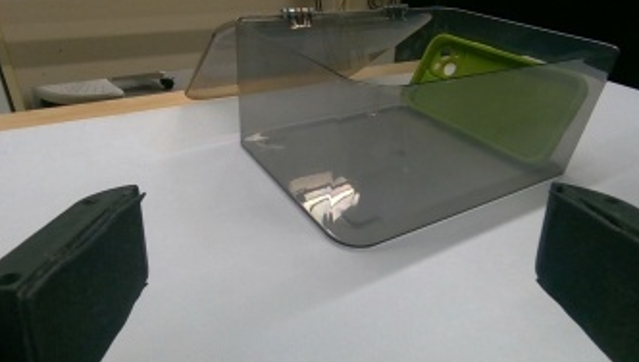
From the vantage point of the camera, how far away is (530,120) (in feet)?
0.888

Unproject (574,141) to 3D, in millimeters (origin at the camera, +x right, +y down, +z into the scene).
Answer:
(190, -30, 321)

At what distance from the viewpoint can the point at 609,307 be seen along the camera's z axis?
8.0 centimetres

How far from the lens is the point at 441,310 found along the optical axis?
0.210 meters

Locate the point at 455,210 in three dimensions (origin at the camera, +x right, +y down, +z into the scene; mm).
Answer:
(88, 19, 277)

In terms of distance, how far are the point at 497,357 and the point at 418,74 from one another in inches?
11.76

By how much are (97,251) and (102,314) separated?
12mm

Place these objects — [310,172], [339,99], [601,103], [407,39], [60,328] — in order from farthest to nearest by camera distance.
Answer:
[601,103] > [407,39] > [310,172] > [339,99] > [60,328]

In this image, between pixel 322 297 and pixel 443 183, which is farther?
pixel 443 183

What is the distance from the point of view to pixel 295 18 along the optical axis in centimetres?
33.2

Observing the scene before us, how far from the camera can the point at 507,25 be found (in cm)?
36.1

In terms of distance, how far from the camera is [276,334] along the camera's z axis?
0.621 ft

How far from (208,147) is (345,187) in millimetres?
157

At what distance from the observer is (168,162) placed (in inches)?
12.19

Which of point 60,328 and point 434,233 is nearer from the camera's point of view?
point 60,328

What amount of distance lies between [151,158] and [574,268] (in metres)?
0.291

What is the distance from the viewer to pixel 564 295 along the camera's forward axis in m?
0.091
